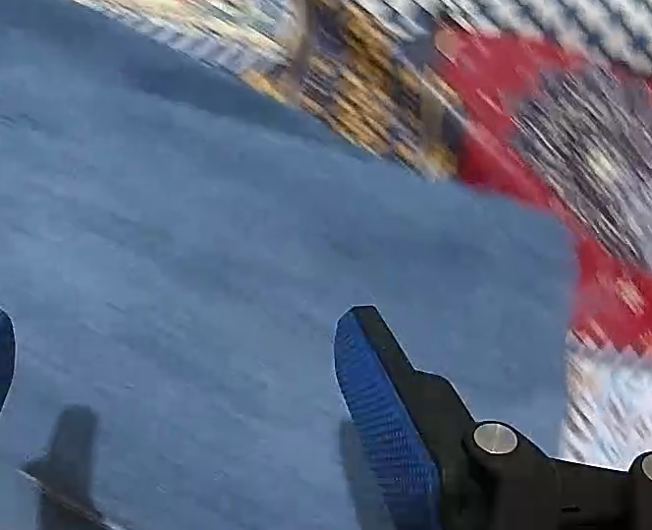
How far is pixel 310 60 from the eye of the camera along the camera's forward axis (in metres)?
0.29

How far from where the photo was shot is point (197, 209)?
7.98 inches

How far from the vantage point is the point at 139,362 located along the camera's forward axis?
17.1cm

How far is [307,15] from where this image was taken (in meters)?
0.29

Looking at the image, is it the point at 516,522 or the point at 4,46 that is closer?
the point at 516,522

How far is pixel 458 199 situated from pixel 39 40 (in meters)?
0.19

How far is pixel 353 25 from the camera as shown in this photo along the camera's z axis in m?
0.28

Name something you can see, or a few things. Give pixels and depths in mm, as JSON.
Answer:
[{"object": "folded denim pants", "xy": [148, 244], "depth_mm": 192}]

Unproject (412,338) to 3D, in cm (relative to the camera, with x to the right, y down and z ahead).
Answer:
(3.0, 2.5, 20.3)

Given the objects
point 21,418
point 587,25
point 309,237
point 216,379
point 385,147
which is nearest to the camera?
point 21,418

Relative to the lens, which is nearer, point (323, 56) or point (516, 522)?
point (516, 522)

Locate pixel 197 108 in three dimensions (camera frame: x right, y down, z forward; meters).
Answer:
(-0.049, -0.060, 0.225)

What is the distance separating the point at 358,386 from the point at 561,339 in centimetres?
13.7

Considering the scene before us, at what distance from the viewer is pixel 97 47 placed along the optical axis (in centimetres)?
23.0

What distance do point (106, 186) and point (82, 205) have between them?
0.01m

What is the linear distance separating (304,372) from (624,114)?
0.757 feet

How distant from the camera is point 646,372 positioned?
0.25 metres

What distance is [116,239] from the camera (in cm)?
19.1
